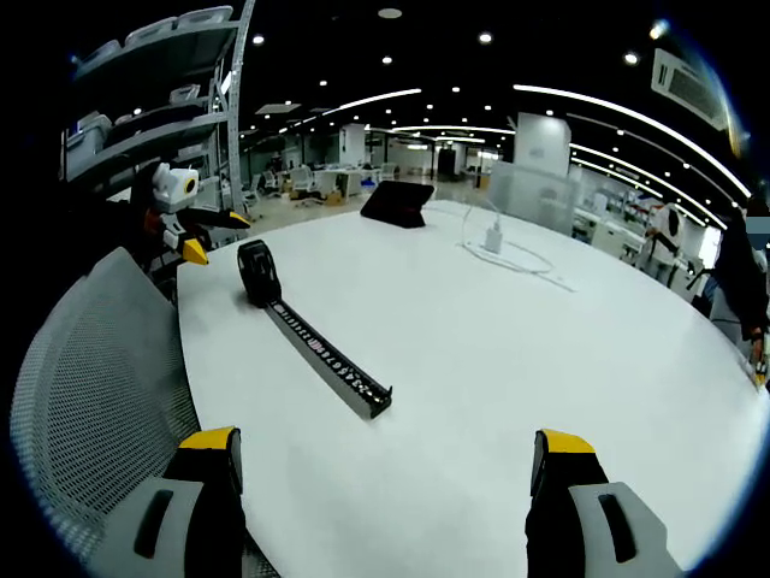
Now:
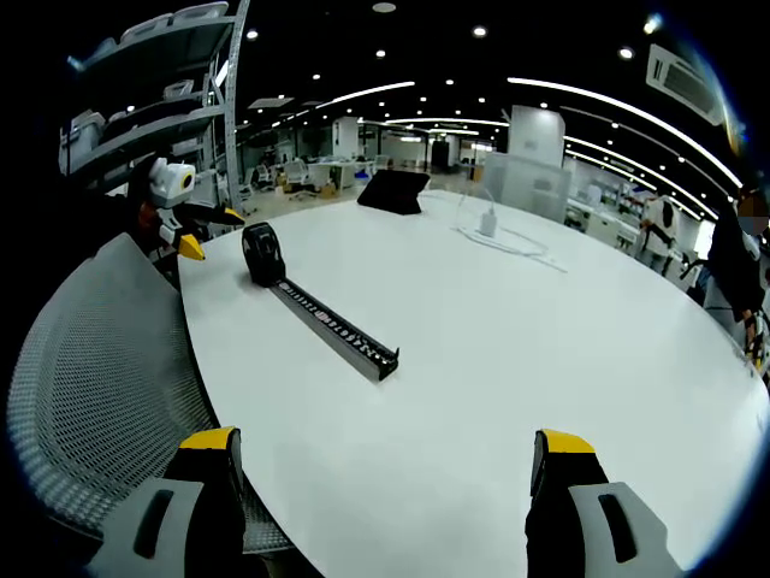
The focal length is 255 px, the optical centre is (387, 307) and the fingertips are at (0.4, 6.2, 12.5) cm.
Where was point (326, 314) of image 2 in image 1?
[320, 343]
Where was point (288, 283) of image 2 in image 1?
[283, 305]
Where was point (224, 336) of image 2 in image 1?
[219, 357]
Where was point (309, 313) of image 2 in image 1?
[302, 341]
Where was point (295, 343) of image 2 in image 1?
[287, 373]
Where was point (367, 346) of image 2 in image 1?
[360, 381]
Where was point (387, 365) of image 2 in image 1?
[379, 403]
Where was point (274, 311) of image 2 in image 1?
[268, 334]
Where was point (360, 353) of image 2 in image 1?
[352, 389]
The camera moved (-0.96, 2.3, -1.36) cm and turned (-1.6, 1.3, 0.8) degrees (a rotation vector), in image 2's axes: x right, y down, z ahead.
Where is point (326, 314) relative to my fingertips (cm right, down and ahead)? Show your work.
Same point in image 1: (320, 343)
Lens distortion: small
With the camera's turn undone = (320, 343) rotated by (1.6, -1.3, -0.8) degrees = (314, 337)
Shift in y = 337 - 314 = 23 px
Pixels from centre = 337 - 307 = 30 px
Depth = (focal length × move down - pixels from centre × move ahead) / shift = (255 × 2.3 - 30 × (-1.36)) / 23 = (586.5 - (-40.8)) / 23 = 627.3 / 23 = 27.3 cm
Right of the camera ≈ -6.6 cm
Down from the camera ≈ 0.9 cm
From the fingertips = (right, down, depth) - fingertips = (-6.6, 0.9, 27.3) - (0.4, 6.2, 12.5) = (-7.0, -5.3, 14.8) cm
Between the fingers? no
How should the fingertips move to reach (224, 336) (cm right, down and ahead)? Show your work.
Same point in image 1: (219, 357)
Lens distortion: too large to triangulate
Depth by eye ≈ 25.0 cm
Right of the camera ≈ -18.8 cm
Down from the camera ≈ 3.4 cm
From the fingertips = (right, down, depth) - fingertips = (-18.8, 3.4, 25.0) - (0.4, 6.2, 12.5) = (-19.2, -2.8, 12.5) cm
Between the fingers? no
